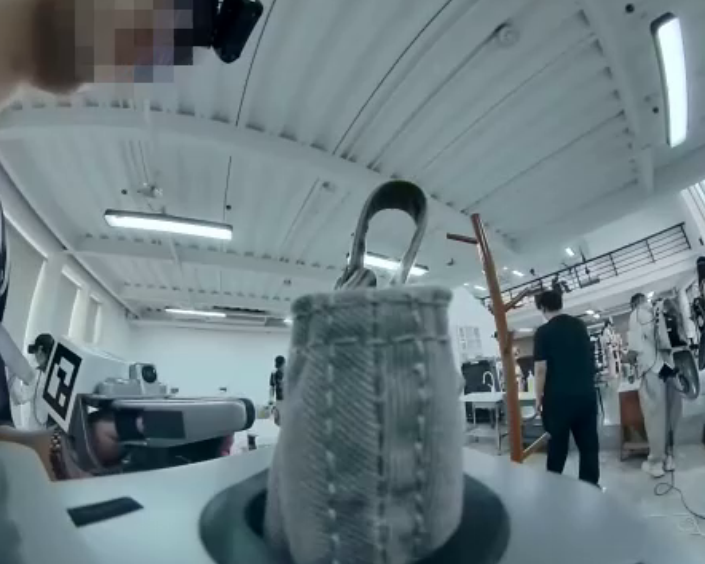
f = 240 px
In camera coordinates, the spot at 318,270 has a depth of 368.2 cm.
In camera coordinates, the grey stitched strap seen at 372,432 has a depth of 5.4 cm.
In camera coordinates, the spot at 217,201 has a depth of 216.8 cm.
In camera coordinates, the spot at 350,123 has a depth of 157.7 cm.
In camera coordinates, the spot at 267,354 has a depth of 534.5 cm.
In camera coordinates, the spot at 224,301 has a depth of 448.4 cm.
